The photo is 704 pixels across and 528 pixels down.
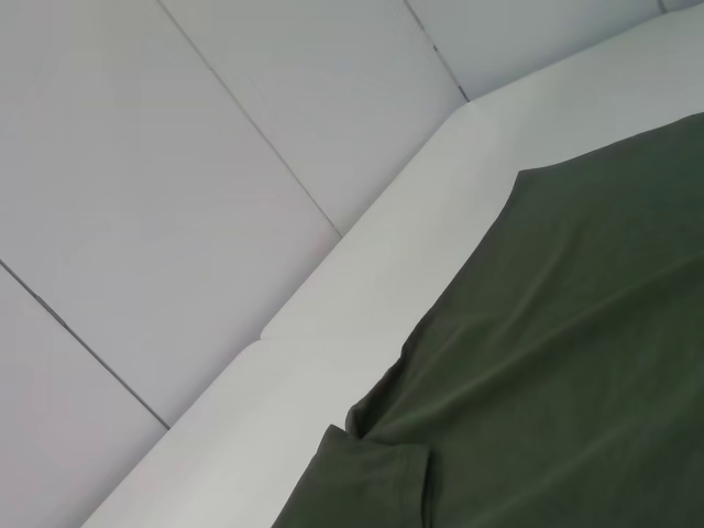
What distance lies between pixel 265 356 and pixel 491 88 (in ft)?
2.096

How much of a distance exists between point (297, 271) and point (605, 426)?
672mm

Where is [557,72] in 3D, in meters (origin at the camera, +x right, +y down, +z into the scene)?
(0.300, -0.294, 1.012)

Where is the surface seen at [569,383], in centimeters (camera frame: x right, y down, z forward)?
(13.8, 7.6, 43.7)

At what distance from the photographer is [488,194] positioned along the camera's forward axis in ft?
2.628

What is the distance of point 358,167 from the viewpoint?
3.583 feet

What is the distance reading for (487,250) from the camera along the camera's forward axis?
67.4 cm

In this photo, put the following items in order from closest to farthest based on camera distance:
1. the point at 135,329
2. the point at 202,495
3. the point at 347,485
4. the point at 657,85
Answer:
1. the point at 347,485
2. the point at 202,495
3. the point at 657,85
4. the point at 135,329

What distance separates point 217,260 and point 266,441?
1.163 feet

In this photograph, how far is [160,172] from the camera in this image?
895 millimetres

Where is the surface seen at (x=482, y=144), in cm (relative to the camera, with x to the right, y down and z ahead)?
(18.0, -17.7, 96.7)

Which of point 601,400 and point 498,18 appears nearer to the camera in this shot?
point 601,400

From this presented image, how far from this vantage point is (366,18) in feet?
3.644

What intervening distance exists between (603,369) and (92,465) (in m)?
0.643

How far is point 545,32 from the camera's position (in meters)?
1.034

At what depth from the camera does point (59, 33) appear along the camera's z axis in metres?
0.830

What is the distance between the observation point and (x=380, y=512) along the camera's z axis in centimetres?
43.3

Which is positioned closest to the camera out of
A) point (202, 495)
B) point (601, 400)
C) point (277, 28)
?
point (601, 400)

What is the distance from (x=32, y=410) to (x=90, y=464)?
0.316 ft

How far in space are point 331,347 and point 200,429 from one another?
0.193 m

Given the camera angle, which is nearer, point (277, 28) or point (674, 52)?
point (674, 52)

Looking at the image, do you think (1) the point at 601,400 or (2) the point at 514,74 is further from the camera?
(2) the point at 514,74

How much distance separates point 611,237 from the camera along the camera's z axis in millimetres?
552
